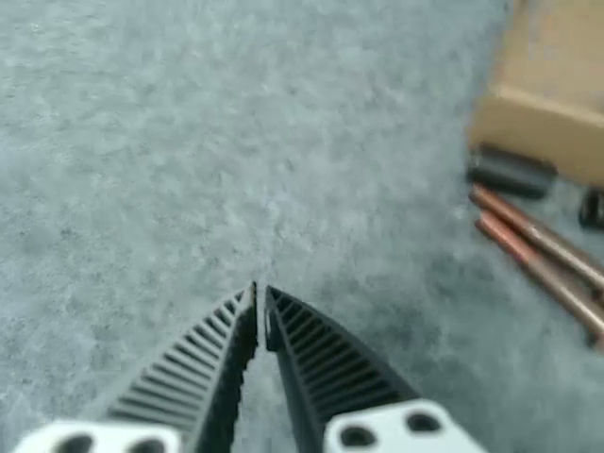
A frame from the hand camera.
> Let me know the depth of the spot at pixel (x=435, y=377).
6 in
> Which is more close to camera, the spot at pixel (x=469, y=155) or the spot at pixel (x=75, y=56)?
the spot at pixel (x=469, y=155)
> Find the real distance, not the image one, between the spot at pixel (x=469, y=155) and the spot at pixel (x=308, y=412).
6 in
> Does the spot at pixel (x=33, y=308) lie farther from the camera than the spot at pixel (x=478, y=431)? Write 1 for yes and 0 for no.
1
> Please verify whether the lens is less than 8 in from the spot at pixel (x=308, y=412). Write 1 for yes and 0 for no.
1
> For the log: distance between the spot at pixel (x=435, y=377) and the spot at pixel (x=75, y=56)?
11 in
